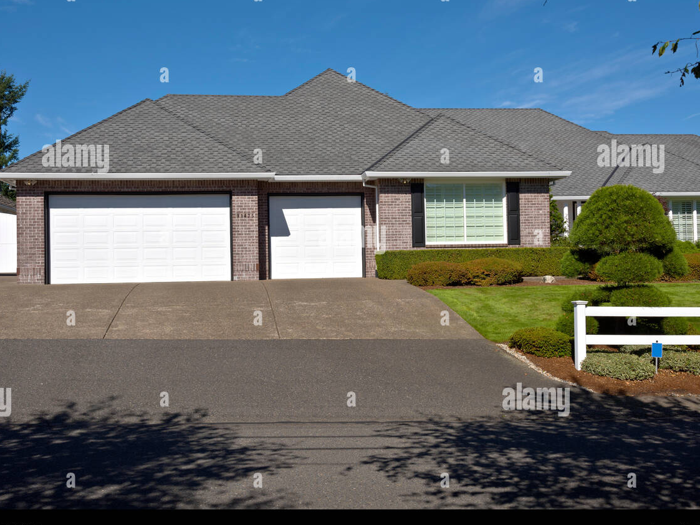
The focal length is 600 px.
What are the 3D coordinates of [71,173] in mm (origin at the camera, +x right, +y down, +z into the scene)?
(-8305, -2666, 17830)

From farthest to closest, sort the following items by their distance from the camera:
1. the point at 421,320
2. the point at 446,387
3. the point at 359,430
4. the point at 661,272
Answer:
the point at 421,320, the point at 661,272, the point at 446,387, the point at 359,430

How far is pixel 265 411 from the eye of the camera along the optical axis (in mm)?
7815

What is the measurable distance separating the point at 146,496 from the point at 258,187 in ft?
49.8

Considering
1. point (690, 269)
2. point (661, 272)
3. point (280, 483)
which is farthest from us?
point (690, 269)

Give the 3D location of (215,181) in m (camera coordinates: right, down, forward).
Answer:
(-4.16, -2.49, 18.45)

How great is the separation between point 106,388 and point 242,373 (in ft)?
6.58

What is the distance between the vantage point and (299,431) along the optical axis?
6.96 m

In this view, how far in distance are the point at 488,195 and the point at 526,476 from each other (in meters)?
15.4

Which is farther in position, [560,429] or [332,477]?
[560,429]

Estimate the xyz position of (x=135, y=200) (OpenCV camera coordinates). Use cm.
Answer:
(-657, -190, 1830)

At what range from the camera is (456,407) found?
26.6ft

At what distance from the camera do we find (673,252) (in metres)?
11.2

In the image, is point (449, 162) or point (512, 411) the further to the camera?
point (449, 162)

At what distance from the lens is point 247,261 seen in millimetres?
18591

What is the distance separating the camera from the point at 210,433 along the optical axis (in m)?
6.85

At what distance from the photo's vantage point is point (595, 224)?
36.0ft

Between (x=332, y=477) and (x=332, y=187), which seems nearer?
(x=332, y=477)

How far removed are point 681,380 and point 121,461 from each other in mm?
8242

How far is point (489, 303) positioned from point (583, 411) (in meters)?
6.57

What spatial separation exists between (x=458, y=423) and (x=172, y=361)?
5065 mm

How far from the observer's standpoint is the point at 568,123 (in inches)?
1192

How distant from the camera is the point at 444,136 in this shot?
846 inches
